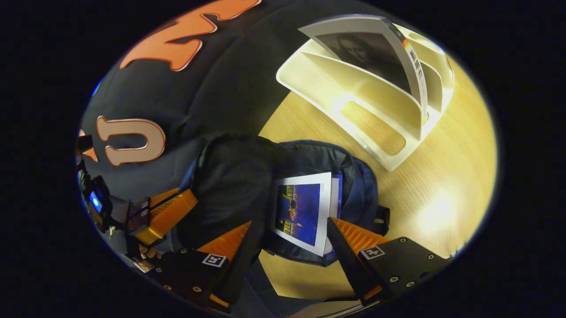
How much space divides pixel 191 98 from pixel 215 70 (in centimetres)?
11.1

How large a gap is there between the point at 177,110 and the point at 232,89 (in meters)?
0.181

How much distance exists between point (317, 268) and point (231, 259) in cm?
40.1

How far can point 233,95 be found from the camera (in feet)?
1.204

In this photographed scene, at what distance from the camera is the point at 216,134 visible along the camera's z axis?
44.1cm

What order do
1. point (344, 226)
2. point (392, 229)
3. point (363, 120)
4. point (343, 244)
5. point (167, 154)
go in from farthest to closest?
point (167, 154) → point (363, 120) → point (392, 229) → point (344, 226) → point (343, 244)

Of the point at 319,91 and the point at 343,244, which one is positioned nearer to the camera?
the point at 343,244

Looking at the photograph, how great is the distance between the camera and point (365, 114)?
274 mm

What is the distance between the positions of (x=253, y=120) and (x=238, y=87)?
0.166 meters

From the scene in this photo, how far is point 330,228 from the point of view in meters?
0.119

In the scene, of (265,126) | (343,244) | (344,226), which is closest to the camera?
(343,244)

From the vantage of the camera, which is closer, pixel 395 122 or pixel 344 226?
pixel 344 226

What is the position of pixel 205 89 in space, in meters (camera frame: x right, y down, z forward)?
(-0.217, -0.230, 0.303)

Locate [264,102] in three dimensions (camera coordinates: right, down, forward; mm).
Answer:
(-65, -236, 451)

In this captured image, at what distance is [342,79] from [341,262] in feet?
1.061

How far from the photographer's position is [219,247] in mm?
81

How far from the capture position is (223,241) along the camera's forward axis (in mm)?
91

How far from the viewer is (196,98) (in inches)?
12.18

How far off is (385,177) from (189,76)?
0.550 metres

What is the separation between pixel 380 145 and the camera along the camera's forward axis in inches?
9.89

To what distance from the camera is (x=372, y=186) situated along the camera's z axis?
8.89 inches

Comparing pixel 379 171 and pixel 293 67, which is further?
pixel 379 171

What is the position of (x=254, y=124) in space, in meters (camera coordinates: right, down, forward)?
(-0.109, -0.164, 0.512)
